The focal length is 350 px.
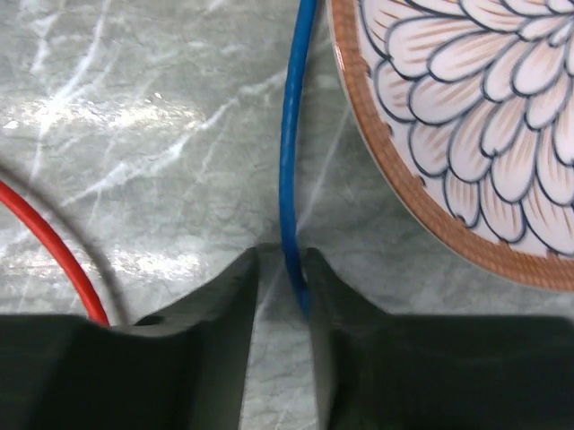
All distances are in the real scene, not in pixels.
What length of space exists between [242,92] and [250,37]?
21 millimetres

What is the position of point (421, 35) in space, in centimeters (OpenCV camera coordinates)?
(4.6, -6.5, 12.7)

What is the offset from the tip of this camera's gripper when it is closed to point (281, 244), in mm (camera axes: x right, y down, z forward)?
(0, -5, 3)

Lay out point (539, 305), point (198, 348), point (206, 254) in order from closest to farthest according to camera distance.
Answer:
point (198, 348), point (206, 254), point (539, 305)

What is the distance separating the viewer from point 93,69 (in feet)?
0.429

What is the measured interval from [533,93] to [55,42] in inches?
7.23

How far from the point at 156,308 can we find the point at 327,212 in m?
0.085

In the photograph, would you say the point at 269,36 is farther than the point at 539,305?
No

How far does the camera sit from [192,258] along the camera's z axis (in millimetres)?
150

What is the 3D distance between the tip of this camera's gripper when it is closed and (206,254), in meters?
0.032

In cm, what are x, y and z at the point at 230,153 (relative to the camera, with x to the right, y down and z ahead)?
(-2.5, -2.4, 14.2)

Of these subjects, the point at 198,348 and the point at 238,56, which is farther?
the point at 238,56

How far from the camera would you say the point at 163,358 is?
0.048m

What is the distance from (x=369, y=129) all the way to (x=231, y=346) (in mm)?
73

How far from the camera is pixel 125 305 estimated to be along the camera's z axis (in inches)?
5.97

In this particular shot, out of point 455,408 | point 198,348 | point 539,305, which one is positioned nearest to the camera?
point 455,408

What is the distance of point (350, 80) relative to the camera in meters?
0.104

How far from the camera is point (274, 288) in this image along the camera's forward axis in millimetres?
156

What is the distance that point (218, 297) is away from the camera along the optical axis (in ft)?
0.300

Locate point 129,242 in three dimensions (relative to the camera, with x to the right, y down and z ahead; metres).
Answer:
(-0.068, 0.012, 0.146)

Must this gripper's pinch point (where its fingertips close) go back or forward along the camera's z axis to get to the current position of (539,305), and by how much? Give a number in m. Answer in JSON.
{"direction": "forward", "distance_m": 0.022}

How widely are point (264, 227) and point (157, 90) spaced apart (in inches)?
2.68

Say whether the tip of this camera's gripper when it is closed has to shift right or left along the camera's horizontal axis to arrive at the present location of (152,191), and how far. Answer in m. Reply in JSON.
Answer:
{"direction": "left", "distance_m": 0.052}

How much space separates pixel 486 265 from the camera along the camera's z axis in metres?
0.121

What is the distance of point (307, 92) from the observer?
0.458ft

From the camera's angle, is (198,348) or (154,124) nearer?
(198,348)

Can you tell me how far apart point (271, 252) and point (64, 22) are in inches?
4.57
